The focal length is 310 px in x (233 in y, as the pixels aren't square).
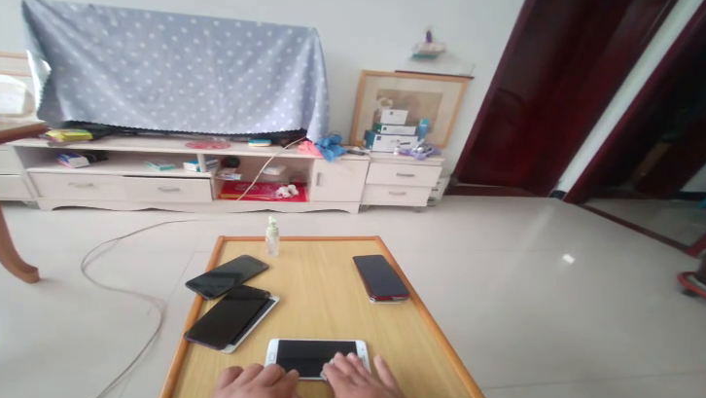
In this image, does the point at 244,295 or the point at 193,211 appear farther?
the point at 193,211

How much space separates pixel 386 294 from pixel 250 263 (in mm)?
312

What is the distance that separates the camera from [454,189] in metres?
2.454

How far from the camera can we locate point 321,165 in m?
1.793

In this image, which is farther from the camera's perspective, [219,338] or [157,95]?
[157,95]

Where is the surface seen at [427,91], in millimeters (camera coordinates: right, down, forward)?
(449, -891, 2043)

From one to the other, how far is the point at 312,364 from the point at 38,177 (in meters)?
2.173

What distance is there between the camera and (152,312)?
3.359 ft

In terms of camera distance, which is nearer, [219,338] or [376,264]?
[219,338]

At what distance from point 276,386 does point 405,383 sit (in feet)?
0.658

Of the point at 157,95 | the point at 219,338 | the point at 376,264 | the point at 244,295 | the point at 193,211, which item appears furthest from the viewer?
the point at 193,211

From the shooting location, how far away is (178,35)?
145.9cm

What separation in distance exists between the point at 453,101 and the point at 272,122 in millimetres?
1225

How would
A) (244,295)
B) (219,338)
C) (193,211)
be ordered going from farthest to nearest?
(193,211) → (244,295) → (219,338)

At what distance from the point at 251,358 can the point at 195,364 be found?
0.081 metres

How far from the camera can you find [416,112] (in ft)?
7.037

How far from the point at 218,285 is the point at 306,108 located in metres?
1.426

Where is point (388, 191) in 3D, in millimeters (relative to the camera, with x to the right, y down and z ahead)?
(213, -62, 2013)

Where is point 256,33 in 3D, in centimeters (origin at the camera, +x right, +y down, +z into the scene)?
(-46.8, -104.9, 149.7)

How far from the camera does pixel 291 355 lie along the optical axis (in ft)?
1.690

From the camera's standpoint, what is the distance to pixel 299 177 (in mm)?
2130

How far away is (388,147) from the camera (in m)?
1.895

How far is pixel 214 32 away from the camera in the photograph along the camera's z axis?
1.447 meters
